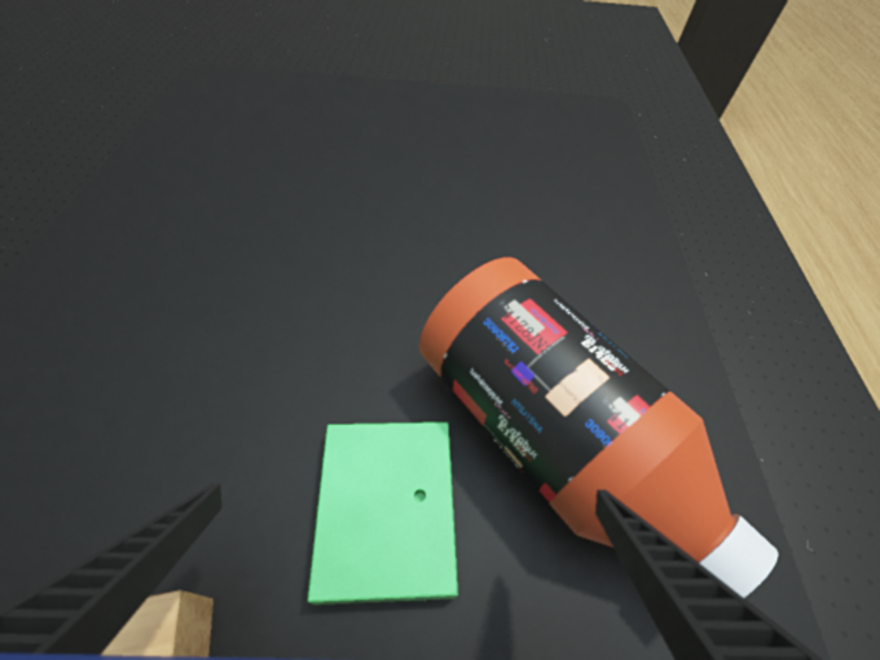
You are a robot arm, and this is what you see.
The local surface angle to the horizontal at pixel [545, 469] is 74 degrees.
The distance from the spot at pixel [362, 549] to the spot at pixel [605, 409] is 3.9 inches.
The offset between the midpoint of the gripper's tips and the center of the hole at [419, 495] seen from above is 0.5 inches.
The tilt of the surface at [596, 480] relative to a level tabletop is 50 degrees.
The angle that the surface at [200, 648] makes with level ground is 90 degrees.
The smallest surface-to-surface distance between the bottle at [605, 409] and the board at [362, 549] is 0.4 inches.
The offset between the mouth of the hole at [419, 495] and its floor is 0.2 inches.
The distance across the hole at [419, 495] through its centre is 0.2 inches.
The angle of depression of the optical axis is 54 degrees.
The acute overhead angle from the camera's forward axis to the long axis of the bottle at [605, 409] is 41 degrees.
